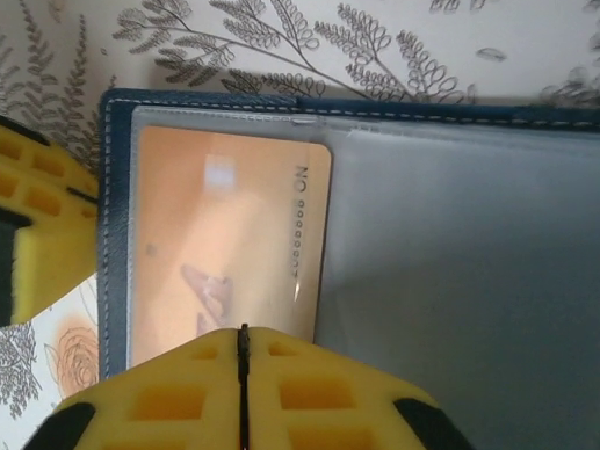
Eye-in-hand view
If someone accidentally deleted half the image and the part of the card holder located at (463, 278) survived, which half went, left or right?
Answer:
left
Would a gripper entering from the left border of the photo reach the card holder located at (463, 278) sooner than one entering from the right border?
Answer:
no
